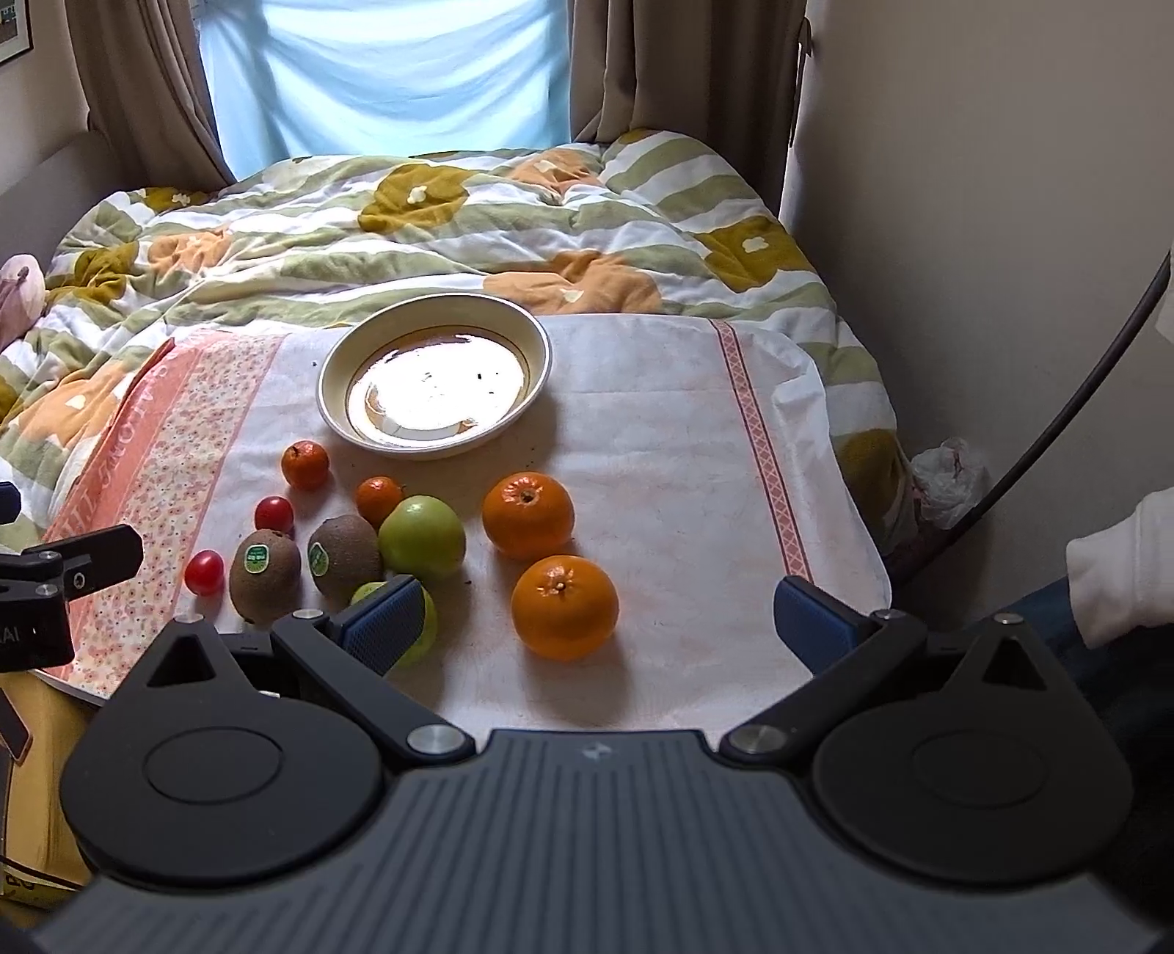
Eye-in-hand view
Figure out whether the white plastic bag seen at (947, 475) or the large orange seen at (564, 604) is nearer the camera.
large orange
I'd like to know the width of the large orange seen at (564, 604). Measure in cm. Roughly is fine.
6
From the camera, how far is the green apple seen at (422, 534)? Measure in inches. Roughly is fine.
13
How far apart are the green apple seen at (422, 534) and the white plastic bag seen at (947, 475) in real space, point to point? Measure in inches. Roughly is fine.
31
